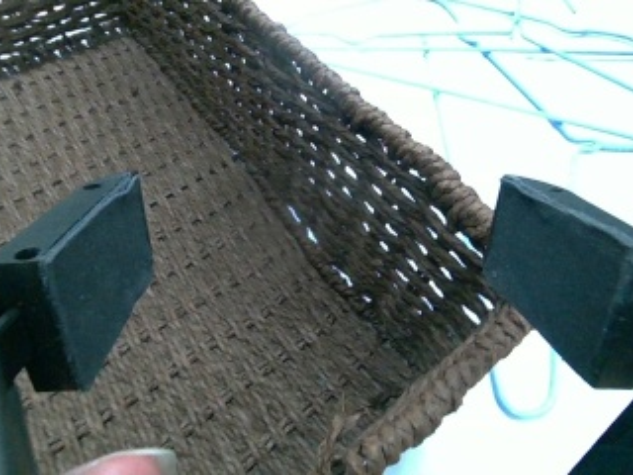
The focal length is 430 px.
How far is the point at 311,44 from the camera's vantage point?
377mm

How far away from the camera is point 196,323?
22.6cm

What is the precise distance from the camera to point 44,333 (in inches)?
2.63

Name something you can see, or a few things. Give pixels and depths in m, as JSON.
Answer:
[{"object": "basket wall", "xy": [390, 198], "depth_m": 0.170}]

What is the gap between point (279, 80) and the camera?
0.195 metres

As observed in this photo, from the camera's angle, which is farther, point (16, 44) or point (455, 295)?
point (16, 44)

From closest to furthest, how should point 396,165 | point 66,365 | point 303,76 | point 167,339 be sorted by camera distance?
point 66,365
point 396,165
point 303,76
point 167,339

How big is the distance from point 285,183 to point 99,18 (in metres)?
0.242

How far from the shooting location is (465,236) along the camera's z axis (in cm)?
14.4

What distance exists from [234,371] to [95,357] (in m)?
0.146

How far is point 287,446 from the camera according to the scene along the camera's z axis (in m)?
0.198

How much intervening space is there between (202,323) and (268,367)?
0.138 ft

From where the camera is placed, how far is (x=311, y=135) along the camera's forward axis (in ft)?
0.643

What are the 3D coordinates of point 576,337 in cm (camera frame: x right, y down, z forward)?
(4.6, 1.8, 7.8)

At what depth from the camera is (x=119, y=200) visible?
85mm

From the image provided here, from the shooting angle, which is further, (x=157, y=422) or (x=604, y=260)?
(x=157, y=422)

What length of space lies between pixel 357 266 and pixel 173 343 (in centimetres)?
10.3

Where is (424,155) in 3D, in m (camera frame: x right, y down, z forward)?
(0.036, -0.028, 0.146)
